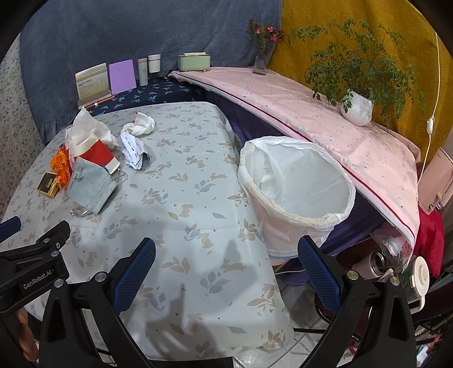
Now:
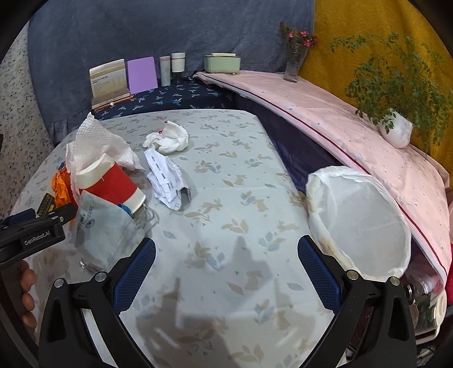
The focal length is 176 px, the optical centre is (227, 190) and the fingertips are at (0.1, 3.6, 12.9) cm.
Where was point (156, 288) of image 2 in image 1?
[121, 218]
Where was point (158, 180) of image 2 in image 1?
[128, 152]
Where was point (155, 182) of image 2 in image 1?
[126, 154]
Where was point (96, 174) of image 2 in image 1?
[86, 146]
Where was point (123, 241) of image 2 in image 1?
[101, 187]
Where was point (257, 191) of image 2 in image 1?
[199, 155]
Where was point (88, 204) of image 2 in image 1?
[80, 166]
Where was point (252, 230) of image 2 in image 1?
[190, 179]
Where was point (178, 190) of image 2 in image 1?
[140, 154]
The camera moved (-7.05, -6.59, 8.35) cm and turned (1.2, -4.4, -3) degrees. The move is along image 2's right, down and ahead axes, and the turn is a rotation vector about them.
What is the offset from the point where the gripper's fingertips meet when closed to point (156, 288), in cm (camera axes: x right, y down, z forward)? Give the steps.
In image 1: (121, 218)
Lens distortion: too large to triangulate
Depth: about 15.7 cm
Right of the camera: about -7.6 cm
Down from the camera: about 10.5 cm
Offset = (right, down, depth) - fingertips = (-7.6, 10.5, 15.7) - (0.1, 3.6, 12.9) = (-7.7, 6.9, 2.8) cm
Between the fingers? no
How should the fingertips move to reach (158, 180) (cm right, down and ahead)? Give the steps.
In image 1: (128, 152)
Lens distortion: too large to triangulate
Depth: about 24.7 cm
Right of the camera: about -10.4 cm
Down from the camera: about -1.5 cm
Offset = (right, down, depth) - fingertips = (-10.4, -1.5, 24.7) - (0.1, 3.6, 12.9) = (-10.5, -5.1, 11.8) cm
Between the fingers? no
